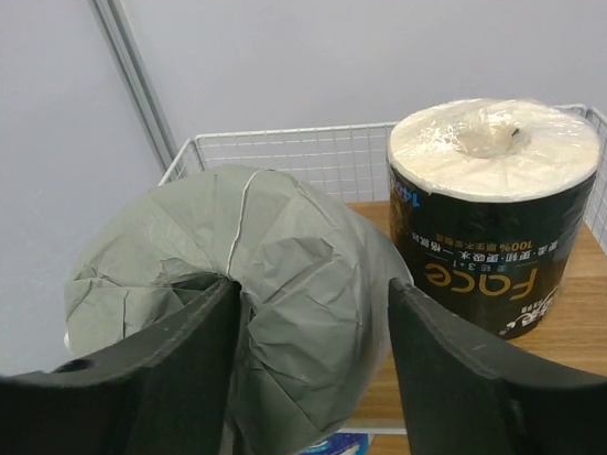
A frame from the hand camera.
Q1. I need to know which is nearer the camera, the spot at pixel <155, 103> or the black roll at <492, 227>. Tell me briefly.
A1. It looks like the black roll at <492, 227> is nearer.

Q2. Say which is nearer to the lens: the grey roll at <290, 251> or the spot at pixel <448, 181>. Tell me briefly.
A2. Going with the grey roll at <290, 251>.

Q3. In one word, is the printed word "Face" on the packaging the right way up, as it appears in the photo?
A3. Inverted

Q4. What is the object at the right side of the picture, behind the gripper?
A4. It is a packaged roll of paper, wrapped in plastic with printed labelling.

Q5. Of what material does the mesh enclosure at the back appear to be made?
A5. White-coated metal wire

